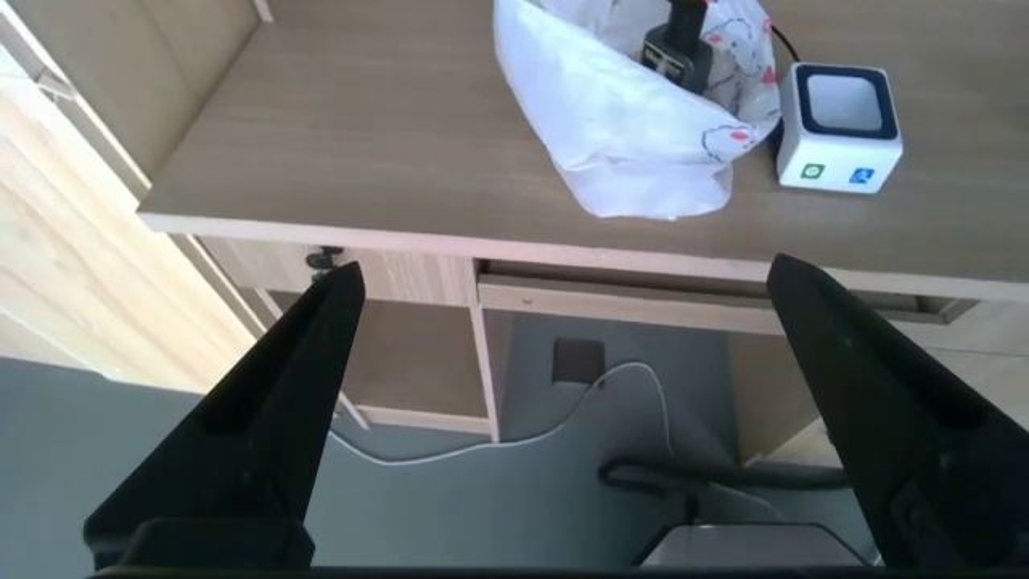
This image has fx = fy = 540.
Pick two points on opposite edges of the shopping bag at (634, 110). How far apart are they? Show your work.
Actual size ≈ 23.2 cm
Endpoints: (521, 110), (780, 110)
Size in the image = 780 - 521 = 259 px
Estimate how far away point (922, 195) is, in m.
0.524
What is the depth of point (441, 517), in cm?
102.0
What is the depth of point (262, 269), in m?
0.591
